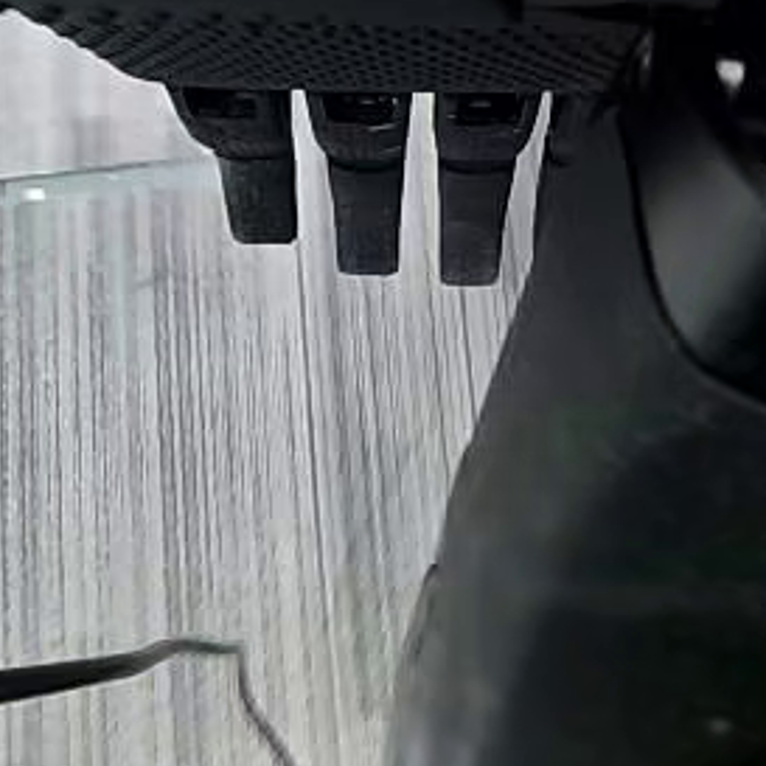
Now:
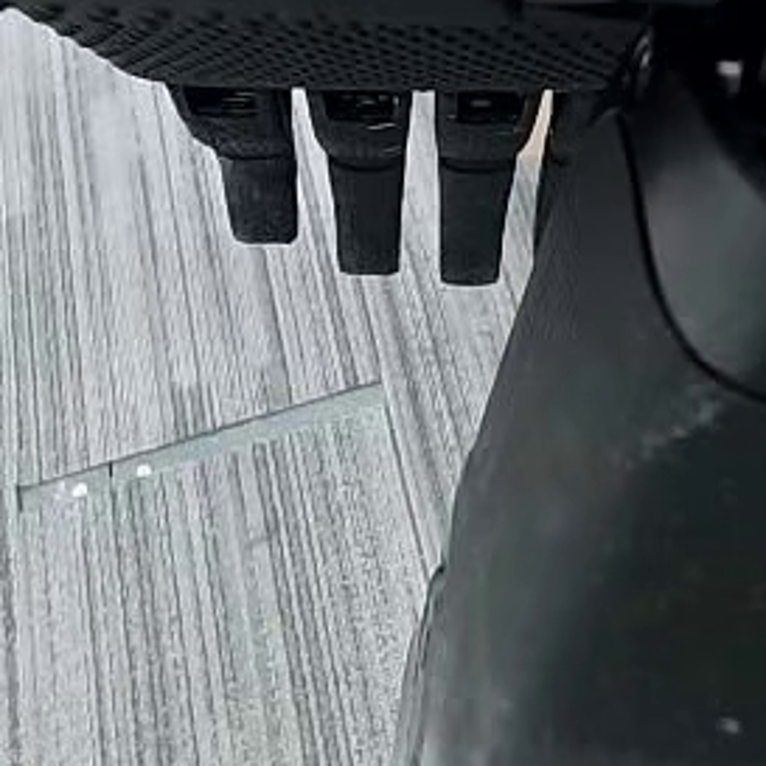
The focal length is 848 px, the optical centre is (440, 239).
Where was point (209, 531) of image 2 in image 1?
[95, 266]
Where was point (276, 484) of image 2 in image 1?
[170, 232]
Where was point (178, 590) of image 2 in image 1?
[57, 317]
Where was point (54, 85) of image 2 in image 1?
out of view
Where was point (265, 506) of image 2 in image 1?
[155, 252]
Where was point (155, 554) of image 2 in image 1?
[38, 278]
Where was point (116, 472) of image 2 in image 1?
[7, 191]
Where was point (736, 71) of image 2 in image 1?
on the gripper
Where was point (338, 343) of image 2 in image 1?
hidden
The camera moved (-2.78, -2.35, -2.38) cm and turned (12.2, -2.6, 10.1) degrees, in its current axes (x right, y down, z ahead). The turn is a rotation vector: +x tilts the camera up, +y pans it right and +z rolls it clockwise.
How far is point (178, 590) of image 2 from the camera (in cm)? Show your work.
In image 1: (57, 317)
Lens distortion: small
With the camera's turn undone = (57, 317) rotated by (-12.2, 2.6, -10.1) degrees = (120, 568)
Disparity in x = 120 - 178 = -58 px
Pixels from centre = 120 - 440 = -320 px
Depth = (focal length · move right - pixels from centre · move ahead) / disparity = (848 · (-2.78) - (-320) · (-2.38)) / (-58) = (-2357.44 - 761.6) / (-58) = -3119.04 / (-58) = 53.8 cm
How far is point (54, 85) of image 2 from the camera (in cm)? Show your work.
In image 1: out of view, so can't triangulate
Depth by eye ≈ 72.5 cm
